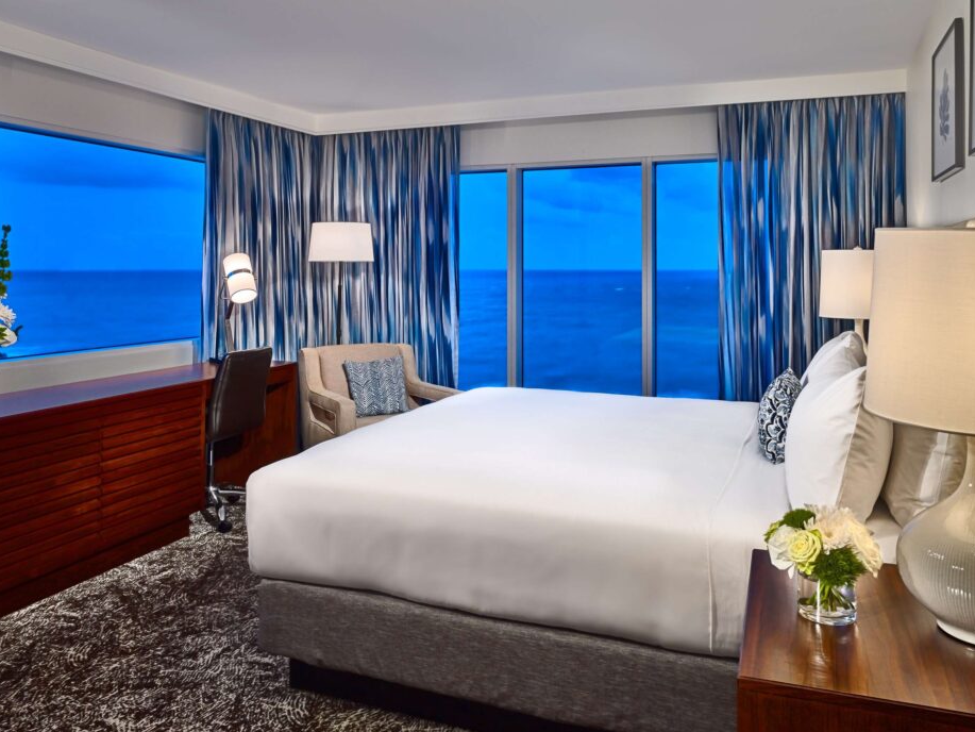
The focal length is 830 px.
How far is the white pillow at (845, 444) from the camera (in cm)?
199.9
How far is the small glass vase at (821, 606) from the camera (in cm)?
153.9
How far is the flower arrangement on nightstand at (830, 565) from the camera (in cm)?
152.3
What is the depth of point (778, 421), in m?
2.834
